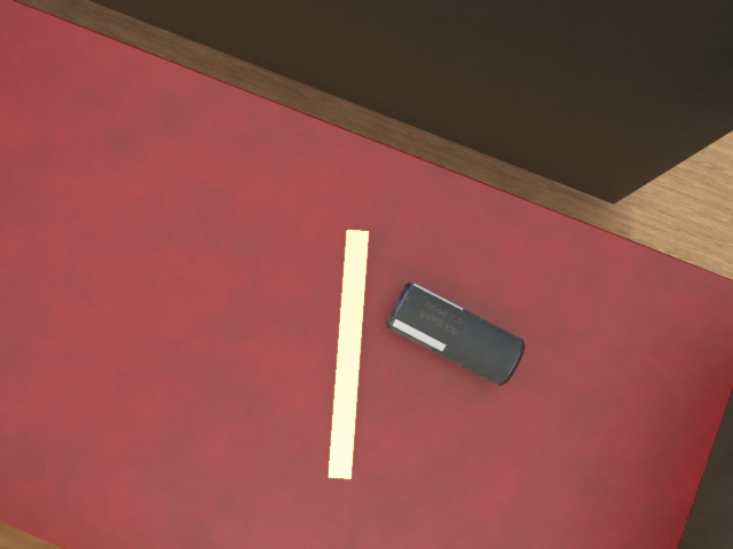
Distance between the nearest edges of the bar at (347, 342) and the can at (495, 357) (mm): 24
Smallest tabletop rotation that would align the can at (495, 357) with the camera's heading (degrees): 62
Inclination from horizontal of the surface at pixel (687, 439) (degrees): 0
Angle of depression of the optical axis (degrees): 84
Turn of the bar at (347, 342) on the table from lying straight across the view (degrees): 86
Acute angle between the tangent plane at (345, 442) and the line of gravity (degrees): 90
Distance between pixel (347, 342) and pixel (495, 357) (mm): 149
